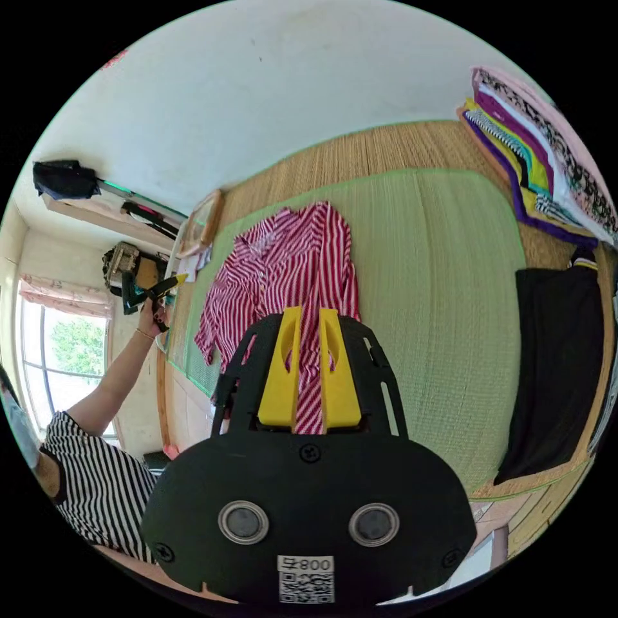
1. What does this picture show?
A gripper is held over a striped shirt laid on a woven mat, with other folded clothes to the right and a person in a striped top at the left.
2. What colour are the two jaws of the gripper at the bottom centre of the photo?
Yellow
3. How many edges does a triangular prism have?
Nine edges
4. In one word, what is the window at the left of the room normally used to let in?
Light
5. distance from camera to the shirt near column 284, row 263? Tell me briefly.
Somewhere near 14.1 inches.
